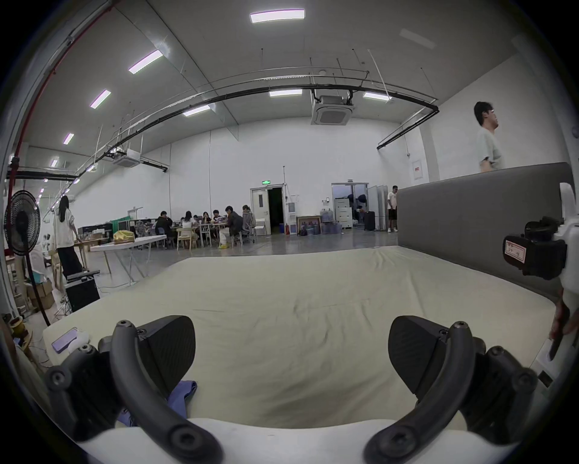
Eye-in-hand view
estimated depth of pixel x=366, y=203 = 725.8 cm.
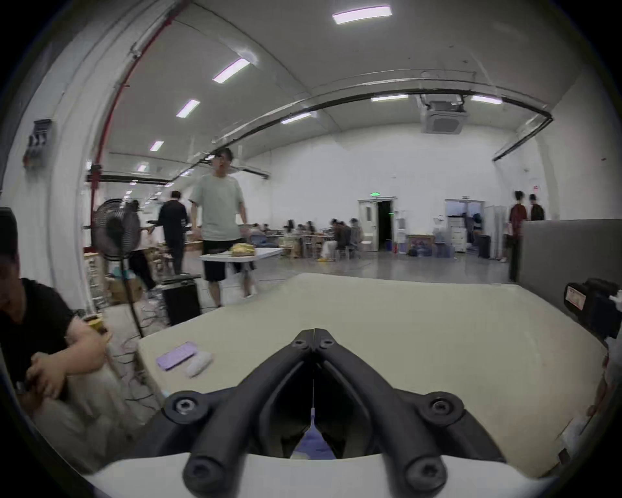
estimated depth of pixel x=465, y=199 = 518.2 cm.
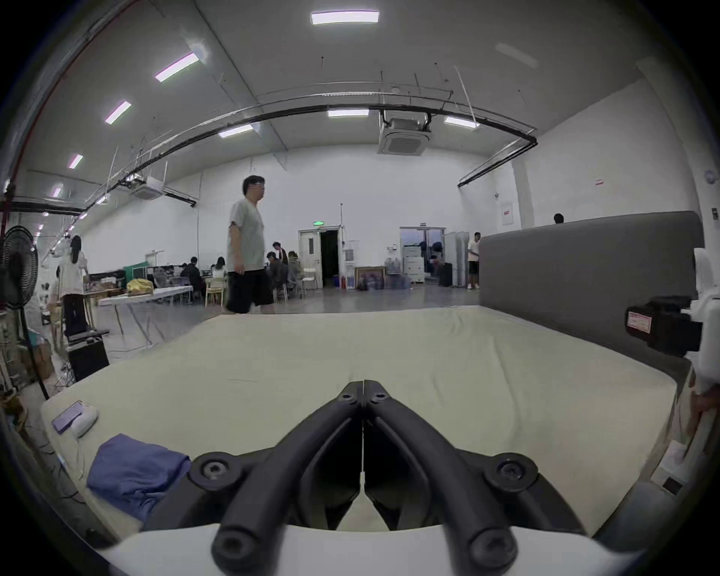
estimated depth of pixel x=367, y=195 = 700.8 cm.
